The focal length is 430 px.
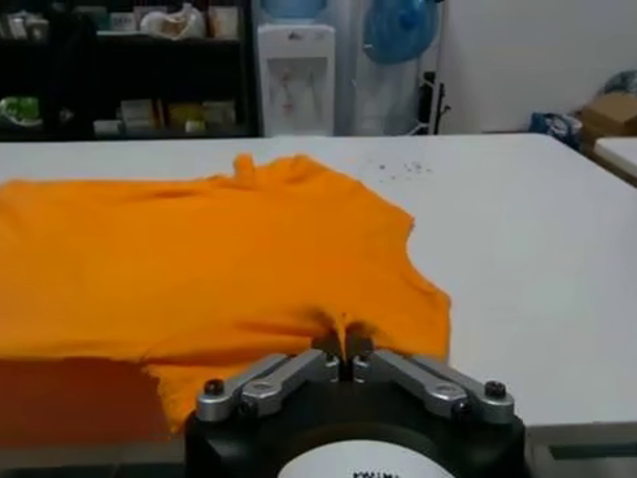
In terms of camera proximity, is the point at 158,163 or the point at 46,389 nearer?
the point at 46,389

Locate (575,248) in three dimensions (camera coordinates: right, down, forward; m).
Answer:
(0.275, 0.010, 0.451)

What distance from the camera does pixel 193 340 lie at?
311 millimetres

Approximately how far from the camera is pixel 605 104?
2.04 m

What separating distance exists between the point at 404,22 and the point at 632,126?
1.17 metres

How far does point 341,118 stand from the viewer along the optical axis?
2.00m

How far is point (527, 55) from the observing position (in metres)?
2.07

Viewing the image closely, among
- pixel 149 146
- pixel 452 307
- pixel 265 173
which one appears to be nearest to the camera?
pixel 452 307

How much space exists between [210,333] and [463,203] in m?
0.37

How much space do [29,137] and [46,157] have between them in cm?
132.2

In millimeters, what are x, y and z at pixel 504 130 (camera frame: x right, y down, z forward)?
(990, -577, 2253)

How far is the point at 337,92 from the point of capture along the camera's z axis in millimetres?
1951

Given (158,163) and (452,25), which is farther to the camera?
(452,25)

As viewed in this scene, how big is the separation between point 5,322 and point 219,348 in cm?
19.2

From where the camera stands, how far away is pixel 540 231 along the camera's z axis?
1.580 feet

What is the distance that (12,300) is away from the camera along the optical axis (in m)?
0.37

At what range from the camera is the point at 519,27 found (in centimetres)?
200.5

